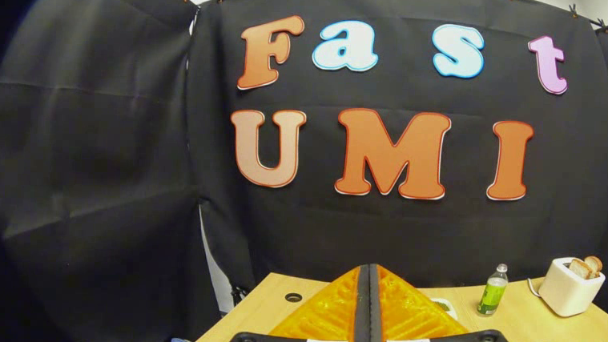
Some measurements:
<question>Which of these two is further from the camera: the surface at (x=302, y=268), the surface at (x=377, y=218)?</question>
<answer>I'd go with the surface at (x=302, y=268).</answer>
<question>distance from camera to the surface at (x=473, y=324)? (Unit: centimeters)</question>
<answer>I'd say 48.1 centimeters.</answer>
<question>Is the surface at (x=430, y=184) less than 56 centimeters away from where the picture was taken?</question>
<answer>No.</answer>
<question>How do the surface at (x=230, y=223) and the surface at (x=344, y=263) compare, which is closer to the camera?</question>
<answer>The surface at (x=344, y=263) is in front.</answer>
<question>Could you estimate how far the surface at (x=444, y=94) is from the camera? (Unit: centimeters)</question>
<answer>71.9 centimeters, roughly.</answer>
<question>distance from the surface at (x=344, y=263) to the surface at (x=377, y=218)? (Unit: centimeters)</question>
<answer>That's roughly 24.9 centimeters.</answer>
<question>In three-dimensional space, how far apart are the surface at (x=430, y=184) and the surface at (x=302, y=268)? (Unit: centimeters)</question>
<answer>Looks like 63.3 centimeters.</answer>
